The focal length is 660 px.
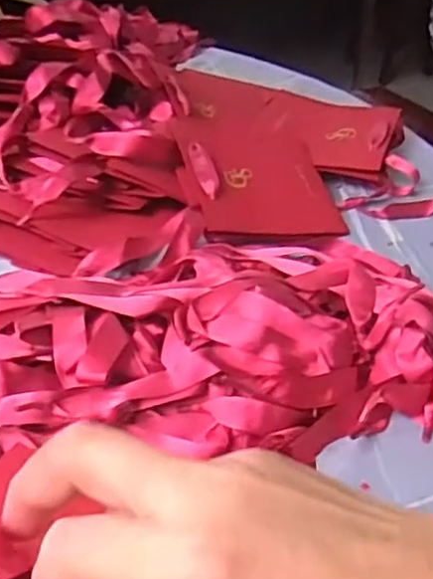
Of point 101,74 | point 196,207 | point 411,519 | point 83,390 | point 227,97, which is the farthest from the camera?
point 227,97

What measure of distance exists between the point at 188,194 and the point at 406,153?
0.840 feet

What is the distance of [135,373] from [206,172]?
0.22 metres

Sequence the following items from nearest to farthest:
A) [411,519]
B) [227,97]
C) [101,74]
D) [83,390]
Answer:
1. [411,519]
2. [83,390]
3. [101,74]
4. [227,97]

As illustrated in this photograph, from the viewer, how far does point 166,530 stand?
0.494ft

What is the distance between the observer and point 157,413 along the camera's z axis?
1.335 feet

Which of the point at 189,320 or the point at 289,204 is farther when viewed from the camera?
the point at 289,204

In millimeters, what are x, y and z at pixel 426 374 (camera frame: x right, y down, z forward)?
(135, 54, 415)

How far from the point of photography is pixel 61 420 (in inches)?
15.63

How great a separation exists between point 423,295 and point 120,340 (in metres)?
0.21

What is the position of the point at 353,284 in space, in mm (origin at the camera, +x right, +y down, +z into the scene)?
(95, -3, 460)

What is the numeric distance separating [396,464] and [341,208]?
30.8 centimetres

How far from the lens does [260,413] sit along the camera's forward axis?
38.9 cm

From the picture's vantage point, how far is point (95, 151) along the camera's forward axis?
1.953 ft

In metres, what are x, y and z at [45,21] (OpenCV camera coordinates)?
(-0.182, -0.283, 0.760)

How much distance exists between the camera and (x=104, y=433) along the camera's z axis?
178mm

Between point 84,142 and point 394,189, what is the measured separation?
0.29m

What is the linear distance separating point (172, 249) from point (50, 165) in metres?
0.16

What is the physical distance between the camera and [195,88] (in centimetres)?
75.0

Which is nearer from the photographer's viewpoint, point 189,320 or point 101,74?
point 189,320

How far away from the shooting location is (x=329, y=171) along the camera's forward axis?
2.182ft

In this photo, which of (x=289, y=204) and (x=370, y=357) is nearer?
(x=370, y=357)

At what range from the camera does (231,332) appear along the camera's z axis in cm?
42.3
